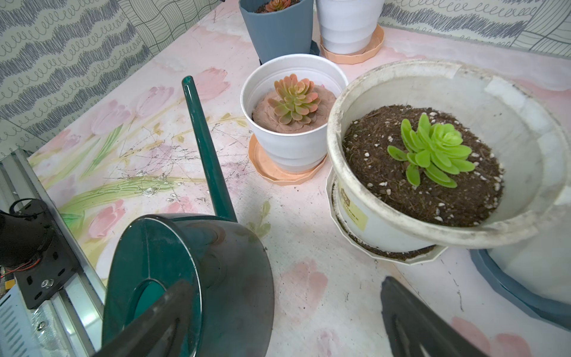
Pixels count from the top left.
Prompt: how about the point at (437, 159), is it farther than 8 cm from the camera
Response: Yes

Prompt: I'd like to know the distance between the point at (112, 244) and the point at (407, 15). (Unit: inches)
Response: Best guess: 28.9 in.

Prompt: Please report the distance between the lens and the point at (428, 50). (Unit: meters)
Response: I'd estimate 0.410 m.

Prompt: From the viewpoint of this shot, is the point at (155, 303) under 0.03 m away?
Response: No

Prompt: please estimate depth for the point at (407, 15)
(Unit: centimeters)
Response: About 46.0 cm.

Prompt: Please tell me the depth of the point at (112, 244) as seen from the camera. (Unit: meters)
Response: Approximately 0.323 m.

